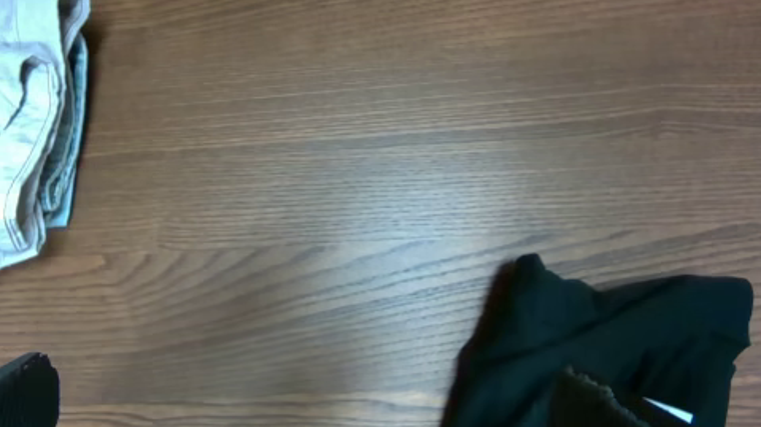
Centering the tool tip on the black garment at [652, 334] calls for a sideways translation of 26.0 cm right.
The black garment lies ahead of the gripper tips, along the gripper axis, by 23.3 cm.
